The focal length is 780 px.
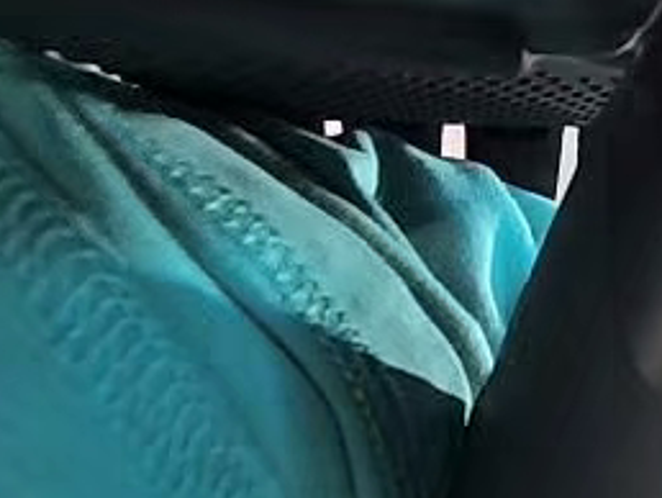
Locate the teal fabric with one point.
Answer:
(144,471)

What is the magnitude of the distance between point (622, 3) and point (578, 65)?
0.019 m

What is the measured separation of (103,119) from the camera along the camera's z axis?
7.9cm

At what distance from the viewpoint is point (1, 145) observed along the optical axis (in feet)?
0.249

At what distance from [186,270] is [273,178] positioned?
1.6 cm

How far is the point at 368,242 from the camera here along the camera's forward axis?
89 millimetres

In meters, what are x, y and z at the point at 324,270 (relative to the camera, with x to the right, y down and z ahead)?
(0.000, 0.002, 0.081)

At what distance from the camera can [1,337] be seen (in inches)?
2.83

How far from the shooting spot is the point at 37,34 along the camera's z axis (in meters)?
0.069

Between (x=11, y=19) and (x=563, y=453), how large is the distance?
5.5 centimetres

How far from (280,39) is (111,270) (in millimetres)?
25

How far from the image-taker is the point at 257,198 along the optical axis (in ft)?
0.270

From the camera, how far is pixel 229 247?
7.8 cm

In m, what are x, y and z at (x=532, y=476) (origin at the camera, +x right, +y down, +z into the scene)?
(0.016, 0.018, 0.061)

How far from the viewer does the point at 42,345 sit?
7.2 centimetres
